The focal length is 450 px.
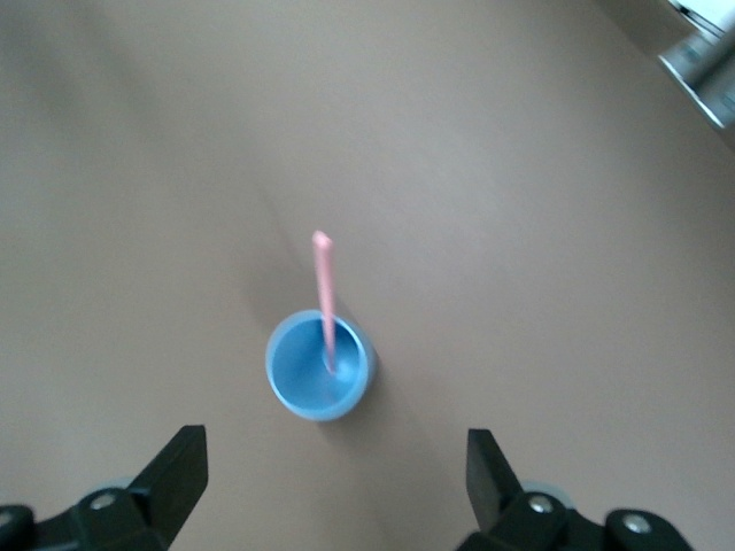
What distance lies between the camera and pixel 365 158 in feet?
1.470

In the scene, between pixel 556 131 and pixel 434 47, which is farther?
pixel 434 47

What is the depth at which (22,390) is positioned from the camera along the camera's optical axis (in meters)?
0.498

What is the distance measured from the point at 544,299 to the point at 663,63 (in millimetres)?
241

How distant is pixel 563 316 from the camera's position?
402 mm

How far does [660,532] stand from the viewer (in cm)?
9.3

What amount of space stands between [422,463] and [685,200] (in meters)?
0.336

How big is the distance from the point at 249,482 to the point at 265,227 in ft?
0.845

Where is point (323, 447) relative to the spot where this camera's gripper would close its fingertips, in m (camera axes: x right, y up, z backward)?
(-0.035, -0.106, -0.267)

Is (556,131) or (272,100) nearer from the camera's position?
(556,131)

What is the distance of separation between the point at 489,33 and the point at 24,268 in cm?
57.3

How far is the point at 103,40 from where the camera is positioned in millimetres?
519

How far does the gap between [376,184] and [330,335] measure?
0.540 feet

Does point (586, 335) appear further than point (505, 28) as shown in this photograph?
No

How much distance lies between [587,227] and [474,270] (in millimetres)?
108

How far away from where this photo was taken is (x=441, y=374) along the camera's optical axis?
1.368 feet

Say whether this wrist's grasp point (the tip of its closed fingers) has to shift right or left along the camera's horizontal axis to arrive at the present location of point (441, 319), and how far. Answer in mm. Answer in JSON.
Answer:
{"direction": "right", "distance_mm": 78}

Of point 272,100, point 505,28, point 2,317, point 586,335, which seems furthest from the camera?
point 2,317

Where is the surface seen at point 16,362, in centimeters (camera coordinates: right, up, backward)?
(-40.4, -9.7, -50.2)

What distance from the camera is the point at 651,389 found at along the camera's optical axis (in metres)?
0.384

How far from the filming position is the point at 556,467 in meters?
0.392

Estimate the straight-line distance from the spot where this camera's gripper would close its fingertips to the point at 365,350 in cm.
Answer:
20.1

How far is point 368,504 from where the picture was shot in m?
0.419

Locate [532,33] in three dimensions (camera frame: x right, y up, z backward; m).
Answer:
(0.157, 0.237, -0.428)

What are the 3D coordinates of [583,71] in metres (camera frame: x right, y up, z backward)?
(0.202, 0.194, -0.416)

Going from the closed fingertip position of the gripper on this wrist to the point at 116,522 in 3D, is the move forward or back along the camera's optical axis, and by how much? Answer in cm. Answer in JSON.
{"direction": "back", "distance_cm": 6.6}

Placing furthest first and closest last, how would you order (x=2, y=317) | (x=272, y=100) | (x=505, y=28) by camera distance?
1. (x=2, y=317)
2. (x=272, y=100)
3. (x=505, y=28)
